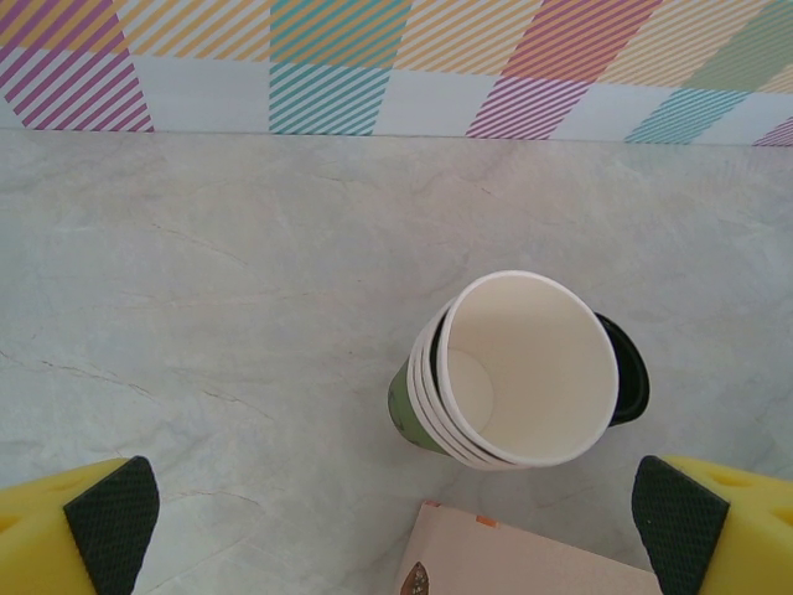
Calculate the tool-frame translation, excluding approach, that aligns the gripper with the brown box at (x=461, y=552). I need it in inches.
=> right: 1.4 inches, then down: 6.0 inches
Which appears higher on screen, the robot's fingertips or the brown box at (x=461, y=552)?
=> the robot's fingertips
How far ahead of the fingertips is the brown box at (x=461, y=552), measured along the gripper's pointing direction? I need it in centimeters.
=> about 9.8 centimeters
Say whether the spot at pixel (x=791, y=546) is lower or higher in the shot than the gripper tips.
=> lower
